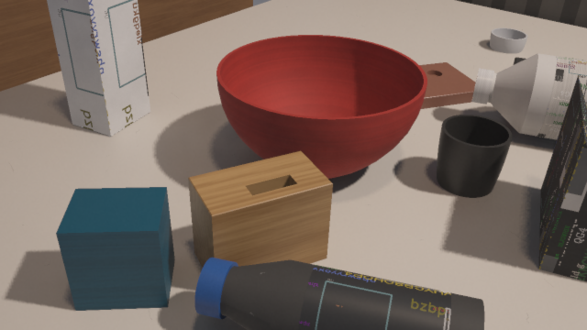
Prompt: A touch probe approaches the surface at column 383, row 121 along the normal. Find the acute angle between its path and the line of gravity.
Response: 88°

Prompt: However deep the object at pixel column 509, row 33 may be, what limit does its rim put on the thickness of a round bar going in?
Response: 0.038 meters

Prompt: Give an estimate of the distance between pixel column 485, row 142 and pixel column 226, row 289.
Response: 0.246 meters

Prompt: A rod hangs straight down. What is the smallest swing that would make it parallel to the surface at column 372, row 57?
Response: 6°

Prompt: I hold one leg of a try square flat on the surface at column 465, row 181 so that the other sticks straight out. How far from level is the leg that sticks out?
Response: 7°

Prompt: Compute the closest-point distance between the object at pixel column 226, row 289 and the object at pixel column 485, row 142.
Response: 0.133 meters

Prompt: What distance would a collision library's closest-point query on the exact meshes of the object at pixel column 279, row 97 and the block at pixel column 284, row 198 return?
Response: 0.011 meters

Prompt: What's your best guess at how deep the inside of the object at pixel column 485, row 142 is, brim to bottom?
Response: 0.042 meters

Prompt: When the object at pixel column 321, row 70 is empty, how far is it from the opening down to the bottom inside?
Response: 0.073 meters

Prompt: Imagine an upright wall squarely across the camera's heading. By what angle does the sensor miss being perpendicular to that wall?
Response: 57°

